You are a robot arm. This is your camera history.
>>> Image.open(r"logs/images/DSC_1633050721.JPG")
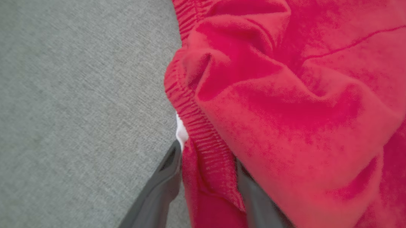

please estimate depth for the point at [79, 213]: 9.2 cm
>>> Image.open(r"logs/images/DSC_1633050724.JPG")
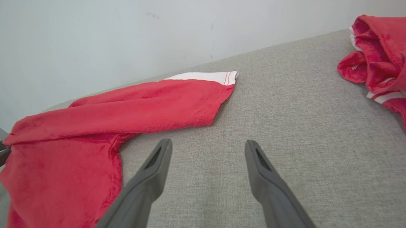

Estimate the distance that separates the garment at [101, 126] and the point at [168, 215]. 13.7 cm
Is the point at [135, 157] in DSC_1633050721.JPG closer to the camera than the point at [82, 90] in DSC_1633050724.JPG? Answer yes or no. yes
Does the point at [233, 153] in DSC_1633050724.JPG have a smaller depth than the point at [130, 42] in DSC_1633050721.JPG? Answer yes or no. no
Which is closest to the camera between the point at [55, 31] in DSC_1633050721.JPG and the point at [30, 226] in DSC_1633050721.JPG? the point at [30, 226] in DSC_1633050721.JPG
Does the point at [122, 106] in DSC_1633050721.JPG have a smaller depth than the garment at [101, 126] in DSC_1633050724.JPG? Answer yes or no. yes
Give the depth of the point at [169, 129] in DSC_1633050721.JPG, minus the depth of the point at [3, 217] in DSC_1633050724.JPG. -12.8 cm
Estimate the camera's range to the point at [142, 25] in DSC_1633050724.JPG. 59.0 cm
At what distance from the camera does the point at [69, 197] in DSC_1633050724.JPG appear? 19.0 cm
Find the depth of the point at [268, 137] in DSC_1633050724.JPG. 17.8 cm
